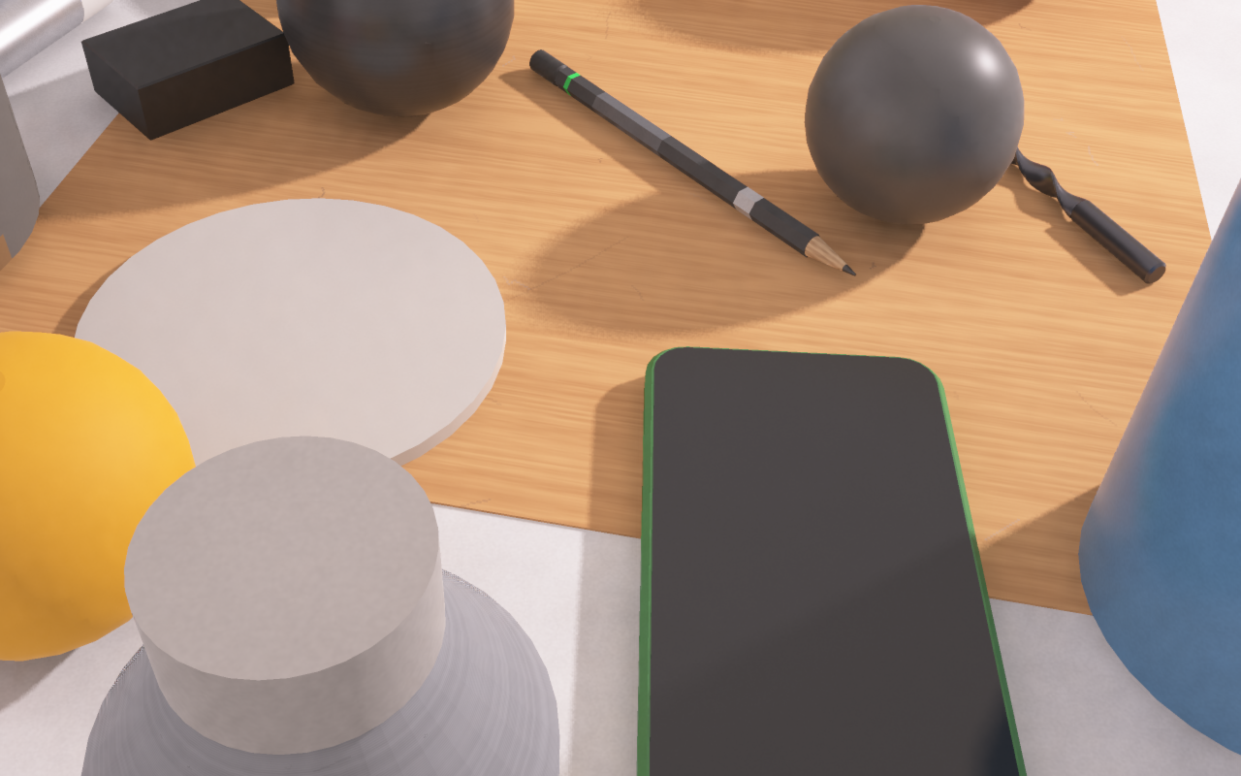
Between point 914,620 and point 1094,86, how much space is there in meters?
0.233

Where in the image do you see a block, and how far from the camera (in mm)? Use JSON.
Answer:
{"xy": [188, 64], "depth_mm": 369}

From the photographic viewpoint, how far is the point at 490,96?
0.396 metres

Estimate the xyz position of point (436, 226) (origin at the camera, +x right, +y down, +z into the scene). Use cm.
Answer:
(-4.8, -4.2, 34.4)

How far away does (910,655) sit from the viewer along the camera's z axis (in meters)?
0.249

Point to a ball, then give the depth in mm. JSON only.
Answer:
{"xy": [914, 114], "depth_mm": 319}

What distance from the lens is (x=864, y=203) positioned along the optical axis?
13.39 inches

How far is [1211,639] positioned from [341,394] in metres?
0.187

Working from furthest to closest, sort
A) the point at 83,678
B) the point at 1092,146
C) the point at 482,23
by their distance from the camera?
1. the point at 1092,146
2. the point at 482,23
3. the point at 83,678

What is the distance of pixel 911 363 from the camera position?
0.308 metres

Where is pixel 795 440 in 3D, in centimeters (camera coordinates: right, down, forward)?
(3.9, 1.2, 28.8)

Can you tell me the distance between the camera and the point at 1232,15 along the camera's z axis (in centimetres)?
45.5

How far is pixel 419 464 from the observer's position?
0.290 meters

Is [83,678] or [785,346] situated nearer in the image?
[83,678]

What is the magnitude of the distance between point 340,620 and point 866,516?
0.170 metres

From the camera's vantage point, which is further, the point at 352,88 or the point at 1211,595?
the point at 352,88

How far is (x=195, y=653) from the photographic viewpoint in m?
0.119

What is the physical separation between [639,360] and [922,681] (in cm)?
10.8

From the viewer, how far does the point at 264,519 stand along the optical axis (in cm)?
13.0
